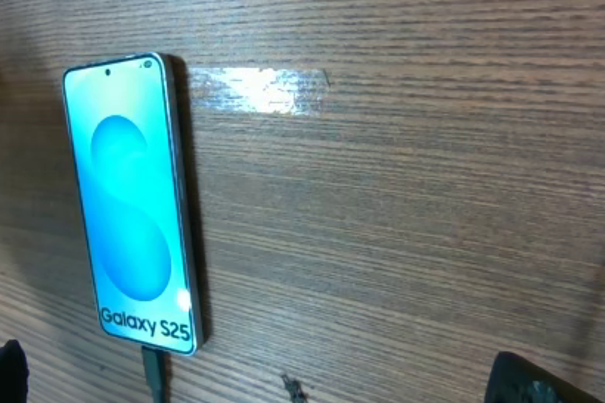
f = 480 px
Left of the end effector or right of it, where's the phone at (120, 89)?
My answer: left.

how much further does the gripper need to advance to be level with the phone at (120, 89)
0.152 m forward.

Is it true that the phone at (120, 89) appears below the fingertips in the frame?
No.

